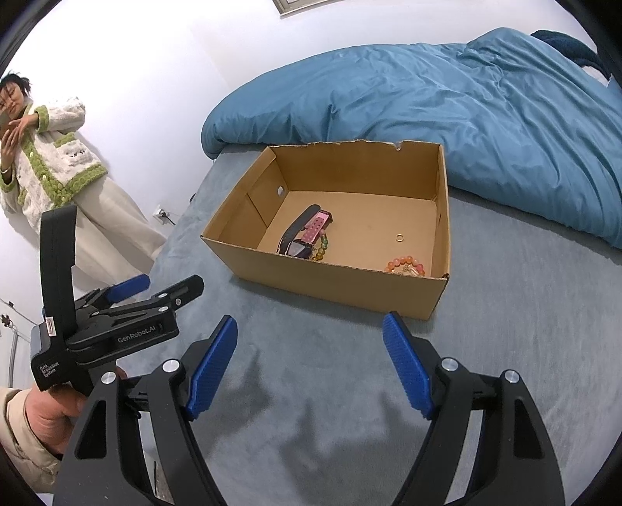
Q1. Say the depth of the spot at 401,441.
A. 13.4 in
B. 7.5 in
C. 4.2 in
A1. B

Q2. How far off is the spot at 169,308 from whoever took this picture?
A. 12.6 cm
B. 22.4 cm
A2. A

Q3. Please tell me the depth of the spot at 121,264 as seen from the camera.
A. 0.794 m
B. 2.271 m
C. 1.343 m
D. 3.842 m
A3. A

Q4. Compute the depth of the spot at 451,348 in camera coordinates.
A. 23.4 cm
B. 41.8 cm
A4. A

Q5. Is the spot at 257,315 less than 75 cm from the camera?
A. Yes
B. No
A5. A

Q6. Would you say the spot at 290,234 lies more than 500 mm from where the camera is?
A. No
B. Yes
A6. A

